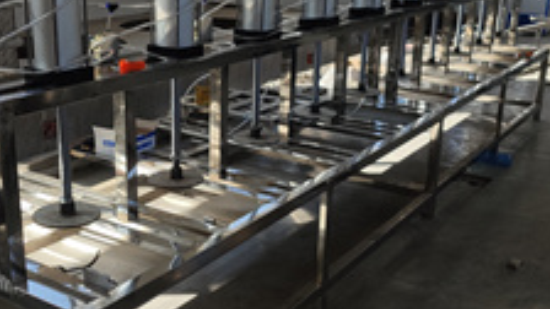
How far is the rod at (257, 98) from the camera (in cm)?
294.8
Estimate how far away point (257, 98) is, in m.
2.931
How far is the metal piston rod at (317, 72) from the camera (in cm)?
335.7
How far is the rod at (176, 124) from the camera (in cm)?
253.8
